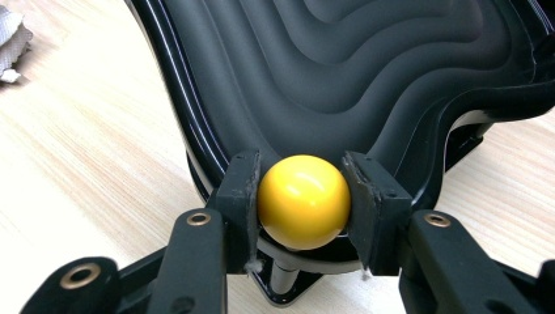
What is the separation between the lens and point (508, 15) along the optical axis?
0.198m

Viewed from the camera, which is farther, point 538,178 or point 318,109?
point 538,178

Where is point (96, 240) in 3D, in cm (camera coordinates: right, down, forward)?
(-13.9, 6.4, 21.7)

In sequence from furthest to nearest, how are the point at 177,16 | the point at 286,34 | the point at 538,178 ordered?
the point at 538,178
the point at 286,34
the point at 177,16

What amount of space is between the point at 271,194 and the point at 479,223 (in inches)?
9.48

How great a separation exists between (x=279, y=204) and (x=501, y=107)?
0.474 feet

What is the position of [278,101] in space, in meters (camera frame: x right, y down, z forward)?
(0.001, -0.029, 0.149)

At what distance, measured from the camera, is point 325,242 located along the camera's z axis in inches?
3.59

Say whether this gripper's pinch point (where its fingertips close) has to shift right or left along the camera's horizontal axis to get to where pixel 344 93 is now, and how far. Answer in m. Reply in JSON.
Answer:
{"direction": "right", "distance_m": 0.030}

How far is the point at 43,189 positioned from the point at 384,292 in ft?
0.944

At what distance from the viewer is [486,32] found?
0.628ft

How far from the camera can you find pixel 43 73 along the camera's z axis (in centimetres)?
32.6

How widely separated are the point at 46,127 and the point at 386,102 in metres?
0.314

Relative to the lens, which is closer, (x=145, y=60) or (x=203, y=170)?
(x=203, y=170)

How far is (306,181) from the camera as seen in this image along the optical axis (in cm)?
8.9

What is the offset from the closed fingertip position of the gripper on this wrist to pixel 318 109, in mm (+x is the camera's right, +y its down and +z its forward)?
(14, -32, 42)

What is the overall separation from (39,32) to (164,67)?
396 mm

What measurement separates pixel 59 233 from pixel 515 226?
14.81 inches

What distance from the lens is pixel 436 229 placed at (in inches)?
2.54

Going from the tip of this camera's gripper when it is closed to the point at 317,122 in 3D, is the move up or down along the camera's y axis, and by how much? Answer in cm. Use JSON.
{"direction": "up", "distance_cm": 2.5}

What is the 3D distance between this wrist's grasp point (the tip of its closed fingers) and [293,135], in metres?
0.034

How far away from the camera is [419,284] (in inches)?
2.61

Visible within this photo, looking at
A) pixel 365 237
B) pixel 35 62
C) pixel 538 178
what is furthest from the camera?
pixel 35 62

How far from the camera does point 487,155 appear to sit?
0.959 feet

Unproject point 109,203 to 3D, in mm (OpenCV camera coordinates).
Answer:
(-140, 39, 236)

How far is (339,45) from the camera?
16.8 cm

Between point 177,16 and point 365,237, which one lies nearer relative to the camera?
point 365,237
